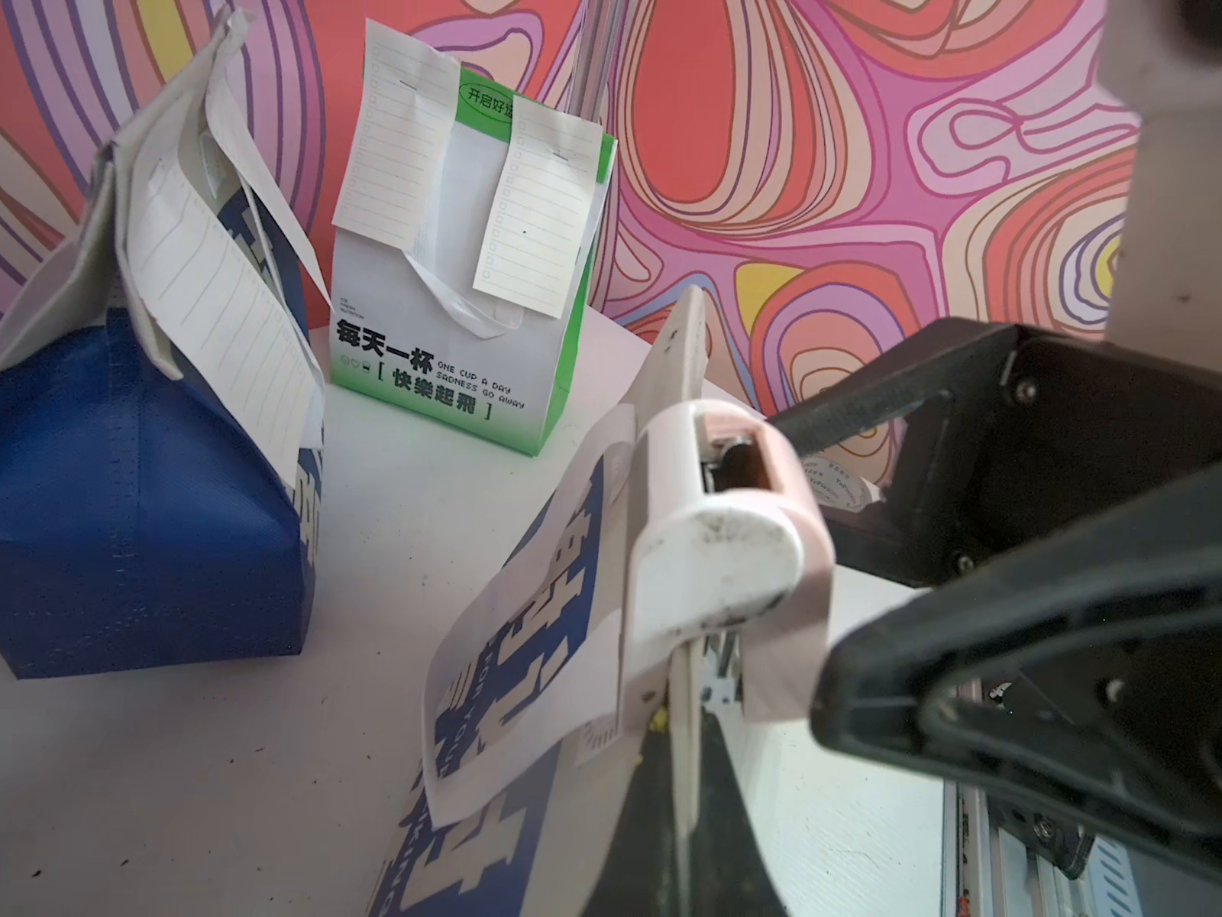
Of the standing blue bag at pixel (120, 517) and the green bag at pixel (456, 334), the one in front from the camera's view is the standing blue bag.
The width across the green bag at pixel (456, 334) works out to two hundred millimetres.
